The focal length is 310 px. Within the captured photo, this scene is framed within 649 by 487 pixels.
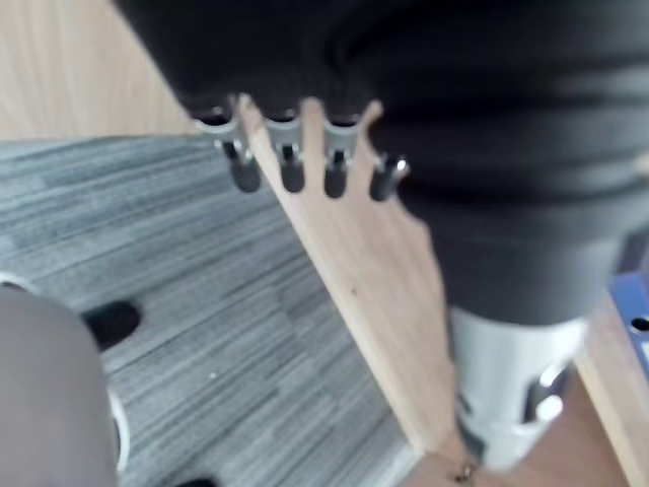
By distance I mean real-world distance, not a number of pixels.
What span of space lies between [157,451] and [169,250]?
334 mm

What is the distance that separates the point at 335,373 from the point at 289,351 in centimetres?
12.2

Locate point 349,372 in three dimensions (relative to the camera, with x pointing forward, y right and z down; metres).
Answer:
(0.700, 0.041, 0.276)

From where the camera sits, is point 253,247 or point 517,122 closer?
point 517,122

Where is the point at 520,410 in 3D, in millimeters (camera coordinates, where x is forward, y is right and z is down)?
(73, 45, 38)

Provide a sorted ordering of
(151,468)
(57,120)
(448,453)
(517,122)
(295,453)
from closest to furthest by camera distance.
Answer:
(517,122) < (57,120) < (151,468) < (295,453) < (448,453)

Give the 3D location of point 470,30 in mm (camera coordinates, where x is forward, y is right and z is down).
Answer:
(36, 16, -25)

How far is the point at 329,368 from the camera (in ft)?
2.219

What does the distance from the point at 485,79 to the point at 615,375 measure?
492 mm

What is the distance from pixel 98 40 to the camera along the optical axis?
1.081 feet

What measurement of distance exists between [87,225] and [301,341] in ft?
1.438

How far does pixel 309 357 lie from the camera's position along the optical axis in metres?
0.659

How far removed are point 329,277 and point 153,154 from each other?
422 millimetres

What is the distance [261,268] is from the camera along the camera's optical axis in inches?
25.41

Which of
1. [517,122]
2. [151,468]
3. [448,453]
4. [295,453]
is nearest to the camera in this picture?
[517,122]

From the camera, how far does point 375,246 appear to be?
0.722 meters

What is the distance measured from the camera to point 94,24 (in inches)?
12.25

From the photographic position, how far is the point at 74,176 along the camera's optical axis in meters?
0.515

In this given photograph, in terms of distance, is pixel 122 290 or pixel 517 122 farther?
pixel 122 290

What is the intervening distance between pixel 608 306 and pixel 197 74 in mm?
528

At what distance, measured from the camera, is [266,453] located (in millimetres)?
574

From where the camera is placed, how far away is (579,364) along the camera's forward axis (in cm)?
35.0

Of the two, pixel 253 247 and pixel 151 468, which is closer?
pixel 151 468
